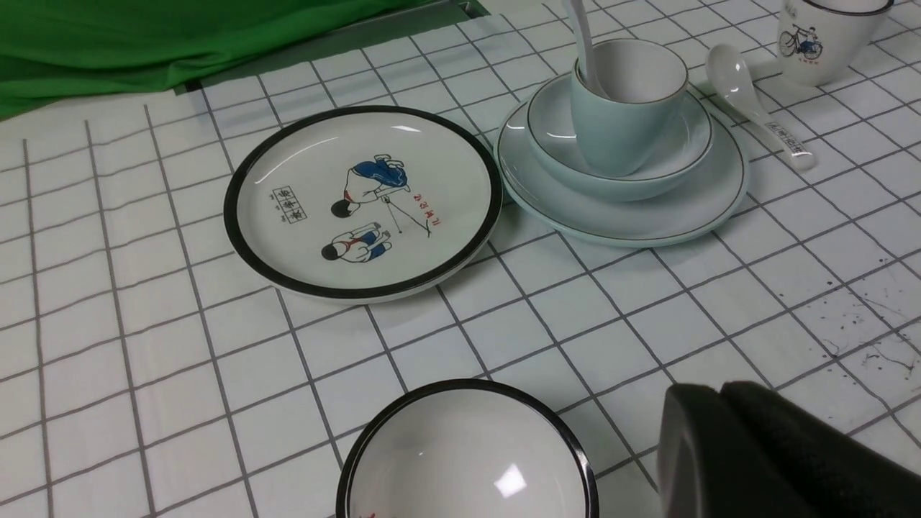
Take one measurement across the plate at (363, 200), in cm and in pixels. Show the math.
True size: about 18.7 cm
Edges: (224, 205), (500, 205)
Size in the image = 500 - 224 = 276 px
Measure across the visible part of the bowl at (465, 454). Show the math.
True size: about 10.4 cm
Edges: (352, 448), (581, 448)
Size in the image = 581 - 352 = 229 px
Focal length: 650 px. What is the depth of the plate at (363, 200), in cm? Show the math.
Distance = focal length * true size / size in the image = 650 * 18.7 / 276 = 44.0 cm
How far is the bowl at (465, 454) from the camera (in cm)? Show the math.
Distance = focal length * true size / size in the image = 650 * 10.4 / 229 = 29.5 cm
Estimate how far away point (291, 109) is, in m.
0.542
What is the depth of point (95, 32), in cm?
53.7
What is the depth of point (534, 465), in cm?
31.1
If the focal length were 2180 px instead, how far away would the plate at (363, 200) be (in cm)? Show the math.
Distance = focal length * true size / size in the image = 2180 * 18.7 / 276 = 147.7 cm
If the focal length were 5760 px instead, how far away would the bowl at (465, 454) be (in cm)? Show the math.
Distance = focal length * true size / size in the image = 5760 * 10.4 / 229 = 261.6 cm
